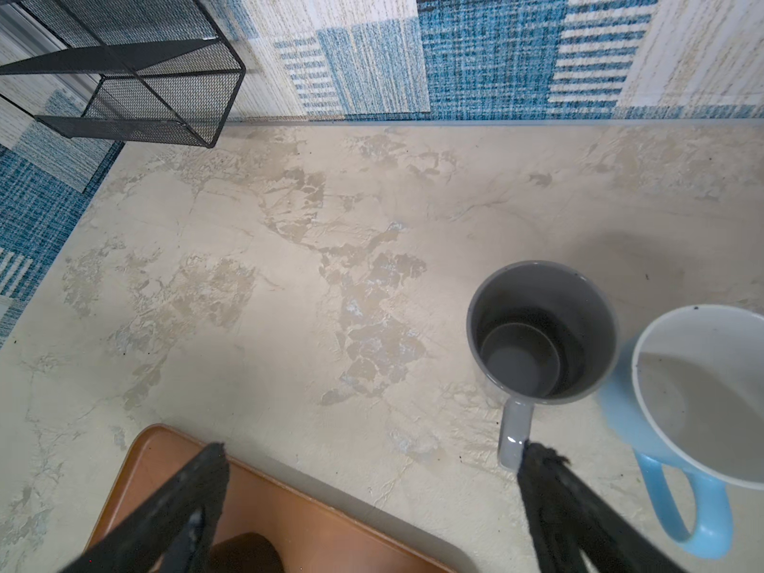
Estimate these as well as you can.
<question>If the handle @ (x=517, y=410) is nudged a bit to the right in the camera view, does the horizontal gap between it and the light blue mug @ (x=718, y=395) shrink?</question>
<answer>yes</answer>
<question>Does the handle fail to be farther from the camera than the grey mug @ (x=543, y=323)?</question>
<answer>yes</answer>
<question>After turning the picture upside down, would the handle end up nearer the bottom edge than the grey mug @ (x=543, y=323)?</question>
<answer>no</answer>
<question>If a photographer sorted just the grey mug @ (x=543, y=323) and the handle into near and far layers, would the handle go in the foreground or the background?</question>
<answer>the foreground</answer>
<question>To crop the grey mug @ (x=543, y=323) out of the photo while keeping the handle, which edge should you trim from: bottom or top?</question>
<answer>top</answer>
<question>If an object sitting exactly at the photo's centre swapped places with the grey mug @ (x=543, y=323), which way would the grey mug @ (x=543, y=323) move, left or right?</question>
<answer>left</answer>
